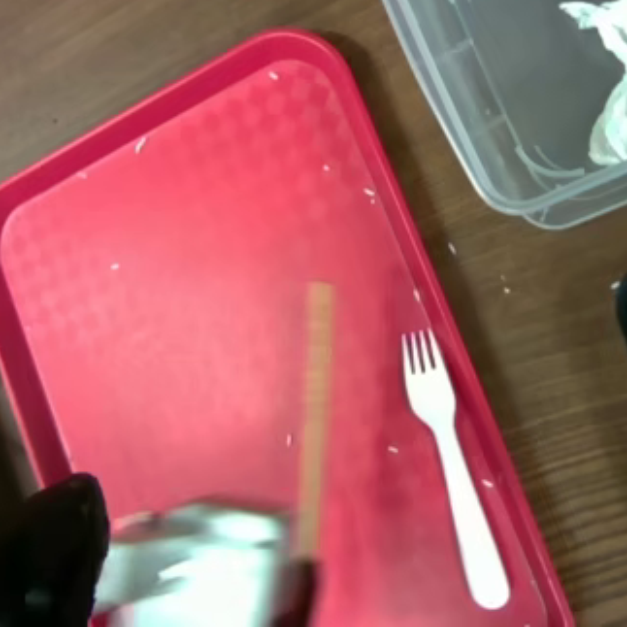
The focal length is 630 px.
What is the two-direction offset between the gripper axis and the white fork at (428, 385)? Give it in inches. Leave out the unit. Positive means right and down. 0.4, 5.1
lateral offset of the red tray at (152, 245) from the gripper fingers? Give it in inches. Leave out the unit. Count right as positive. -6.5
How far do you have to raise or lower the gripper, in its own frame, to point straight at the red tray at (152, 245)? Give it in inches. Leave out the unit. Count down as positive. 3.1
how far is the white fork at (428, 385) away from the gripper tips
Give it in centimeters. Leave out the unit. 25.9
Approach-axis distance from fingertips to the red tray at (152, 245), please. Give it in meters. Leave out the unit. 0.303
